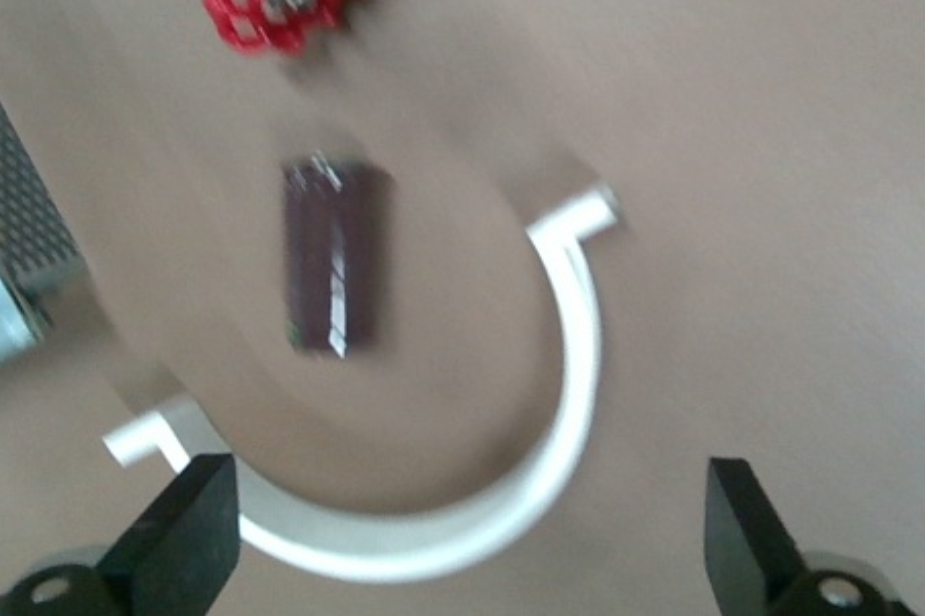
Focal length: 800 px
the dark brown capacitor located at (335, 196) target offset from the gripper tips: left: 4.9 cm / up: 5.5 cm / forward: 9.6 cm
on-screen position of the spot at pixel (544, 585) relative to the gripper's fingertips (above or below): below
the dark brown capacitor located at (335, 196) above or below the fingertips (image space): above
